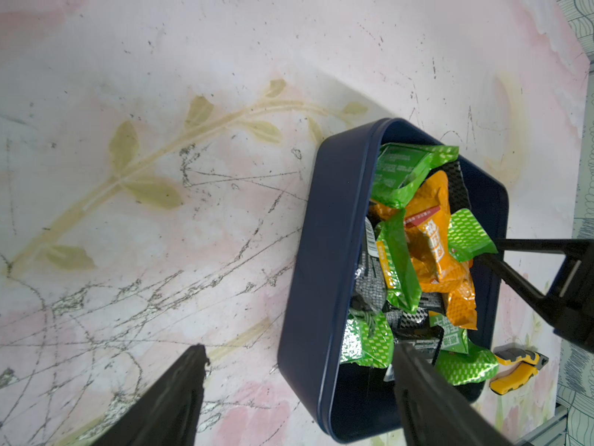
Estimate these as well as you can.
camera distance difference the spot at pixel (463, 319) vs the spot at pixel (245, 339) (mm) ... 28
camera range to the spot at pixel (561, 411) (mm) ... 538
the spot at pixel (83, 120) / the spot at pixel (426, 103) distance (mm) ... 287
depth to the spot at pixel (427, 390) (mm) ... 73
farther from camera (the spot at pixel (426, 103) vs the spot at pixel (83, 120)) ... spot at pixel (426, 103)
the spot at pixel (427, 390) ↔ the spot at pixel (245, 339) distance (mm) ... 129
